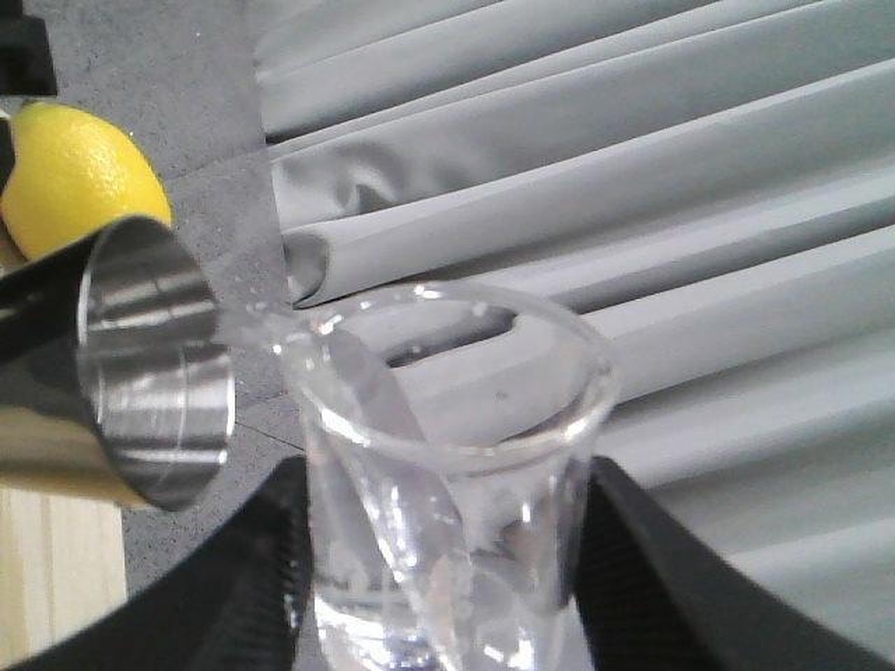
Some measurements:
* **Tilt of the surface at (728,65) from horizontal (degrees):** 80
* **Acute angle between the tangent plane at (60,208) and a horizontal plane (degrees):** 75
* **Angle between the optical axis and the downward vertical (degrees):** 85
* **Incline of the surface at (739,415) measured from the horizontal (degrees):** 88
